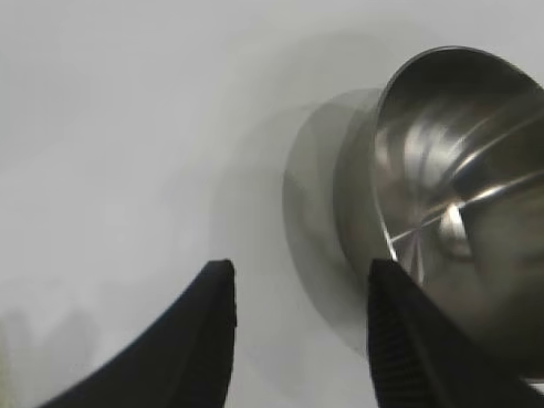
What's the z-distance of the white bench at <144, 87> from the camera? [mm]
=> 344 mm
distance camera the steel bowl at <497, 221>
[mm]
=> 374 mm
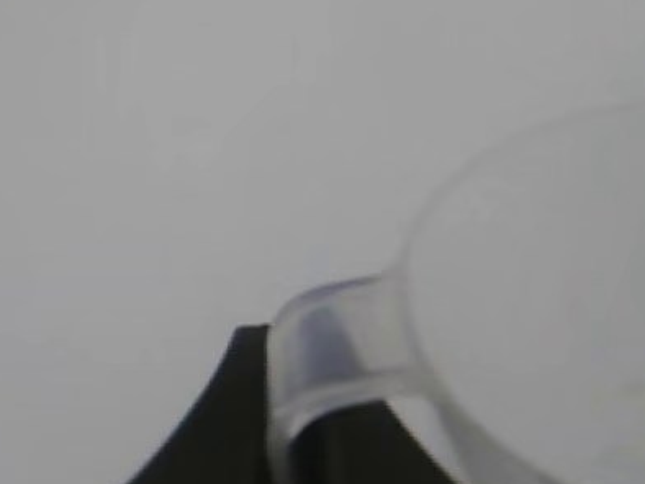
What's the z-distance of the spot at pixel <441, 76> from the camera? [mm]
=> 417 mm
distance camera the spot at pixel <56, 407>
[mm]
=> 430 mm
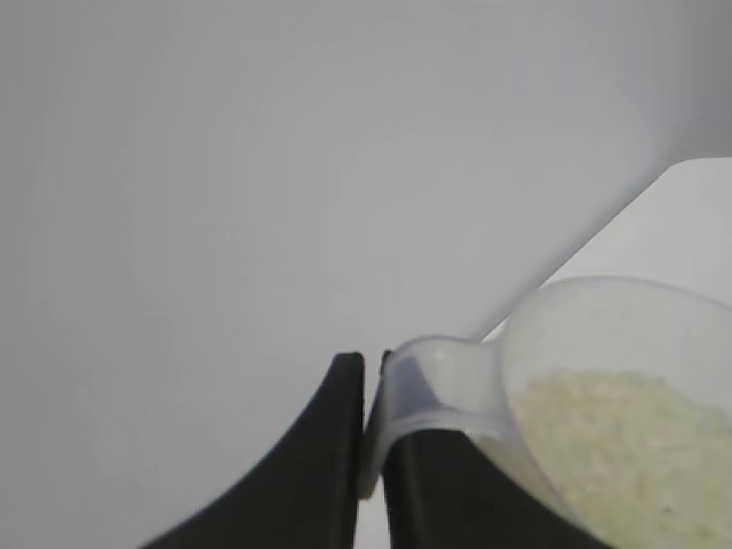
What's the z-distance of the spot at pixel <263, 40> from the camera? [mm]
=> 369 mm
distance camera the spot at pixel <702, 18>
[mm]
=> 484 mm
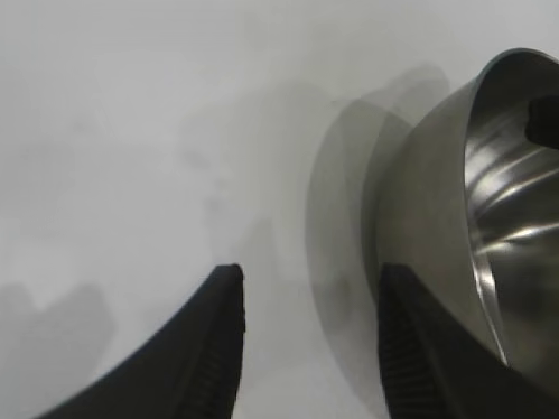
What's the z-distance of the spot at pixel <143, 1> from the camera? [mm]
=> 266 mm
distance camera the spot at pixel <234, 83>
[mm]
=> 288 mm
